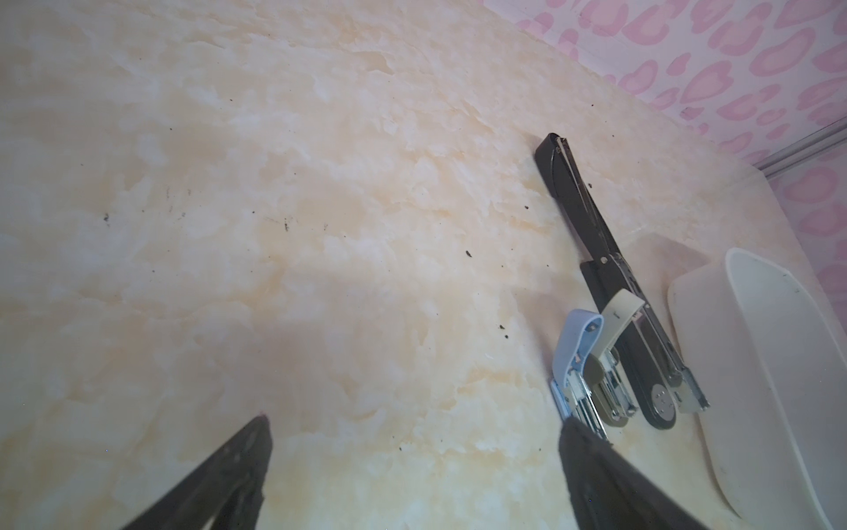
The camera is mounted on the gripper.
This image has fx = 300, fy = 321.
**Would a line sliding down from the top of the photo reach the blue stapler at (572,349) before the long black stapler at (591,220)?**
No

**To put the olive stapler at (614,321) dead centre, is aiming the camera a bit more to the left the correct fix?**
No

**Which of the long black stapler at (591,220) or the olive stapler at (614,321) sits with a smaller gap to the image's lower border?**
The olive stapler

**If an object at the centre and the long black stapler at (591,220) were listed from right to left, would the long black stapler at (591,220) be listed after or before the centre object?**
Before

